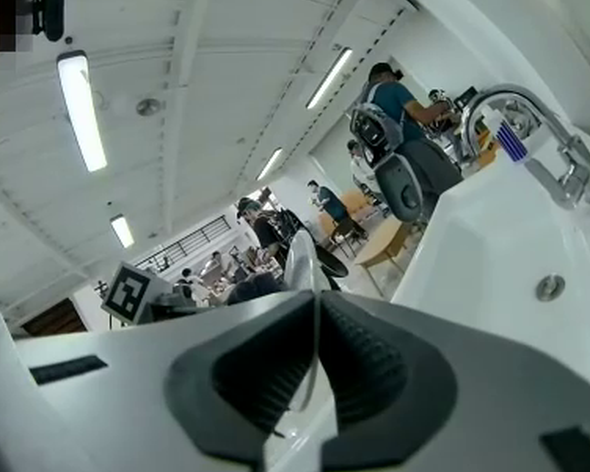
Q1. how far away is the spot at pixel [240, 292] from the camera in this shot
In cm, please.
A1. Roughly 26.2 cm.

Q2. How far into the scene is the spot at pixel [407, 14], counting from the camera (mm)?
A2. Roughly 2669 mm.

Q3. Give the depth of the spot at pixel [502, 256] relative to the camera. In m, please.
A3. Roughly 0.507 m.

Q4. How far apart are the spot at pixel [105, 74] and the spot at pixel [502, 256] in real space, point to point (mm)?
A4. Roughly 2679 mm.

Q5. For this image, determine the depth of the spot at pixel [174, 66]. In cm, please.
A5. Roughly 168.5 cm.

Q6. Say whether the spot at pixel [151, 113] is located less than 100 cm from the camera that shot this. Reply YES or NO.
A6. NO.

